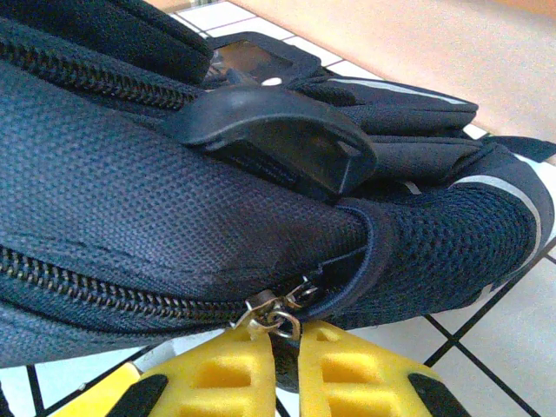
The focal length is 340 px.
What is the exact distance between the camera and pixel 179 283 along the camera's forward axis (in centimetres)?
6.8

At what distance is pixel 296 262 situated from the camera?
0.078m

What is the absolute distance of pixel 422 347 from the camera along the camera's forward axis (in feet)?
0.629

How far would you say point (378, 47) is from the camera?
1.276 ft

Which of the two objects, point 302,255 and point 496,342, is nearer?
point 302,255

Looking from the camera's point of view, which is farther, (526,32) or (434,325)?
(526,32)

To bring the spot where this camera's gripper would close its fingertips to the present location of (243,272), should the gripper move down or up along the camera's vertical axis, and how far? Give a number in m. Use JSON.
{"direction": "up", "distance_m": 0.022}

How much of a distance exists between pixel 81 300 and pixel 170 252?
0.019 meters

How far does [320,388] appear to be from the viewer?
5.9cm

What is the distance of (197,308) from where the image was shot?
0.237 ft

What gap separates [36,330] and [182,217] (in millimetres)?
35

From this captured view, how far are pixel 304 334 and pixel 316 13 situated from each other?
466 mm

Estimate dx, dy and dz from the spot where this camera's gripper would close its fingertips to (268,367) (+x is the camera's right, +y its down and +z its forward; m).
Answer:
(-0.004, -0.004, -0.027)

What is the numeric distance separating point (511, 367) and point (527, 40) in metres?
0.248

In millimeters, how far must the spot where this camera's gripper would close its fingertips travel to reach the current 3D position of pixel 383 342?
123

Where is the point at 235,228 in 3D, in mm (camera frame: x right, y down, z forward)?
(-8, 3, 67)

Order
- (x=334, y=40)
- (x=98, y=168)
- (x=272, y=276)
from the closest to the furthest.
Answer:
(x=98, y=168) → (x=272, y=276) → (x=334, y=40)

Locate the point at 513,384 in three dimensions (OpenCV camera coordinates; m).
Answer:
(0.124, 0.090, 0.178)

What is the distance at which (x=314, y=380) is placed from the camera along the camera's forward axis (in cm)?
6.1

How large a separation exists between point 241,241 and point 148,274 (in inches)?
0.74

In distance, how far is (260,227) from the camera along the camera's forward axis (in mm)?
70

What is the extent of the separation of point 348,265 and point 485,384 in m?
0.155

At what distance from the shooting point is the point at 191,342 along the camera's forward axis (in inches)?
7.62

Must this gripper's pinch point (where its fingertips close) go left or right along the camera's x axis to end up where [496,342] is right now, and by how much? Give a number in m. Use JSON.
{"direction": "right", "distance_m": 0.122}

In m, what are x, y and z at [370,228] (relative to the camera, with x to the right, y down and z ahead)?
(0.022, 0.004, 0.080)

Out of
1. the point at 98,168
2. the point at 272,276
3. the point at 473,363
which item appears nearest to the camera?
the point at 98,168

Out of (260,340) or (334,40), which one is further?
(334,40)
